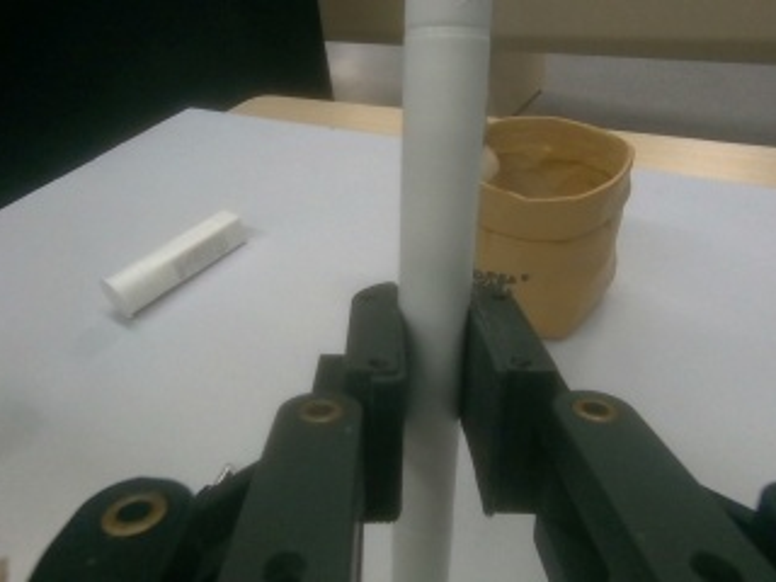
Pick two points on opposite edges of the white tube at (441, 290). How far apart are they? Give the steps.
Physical size ≈ 1.1 cm
Edges: (400, 289), (468, 291)
Size in pixels = √((468 - 400)² + (291 - 289)²) = 68 px
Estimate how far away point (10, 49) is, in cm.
78.7
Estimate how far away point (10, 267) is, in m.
0.363
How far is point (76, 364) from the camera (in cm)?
27.8
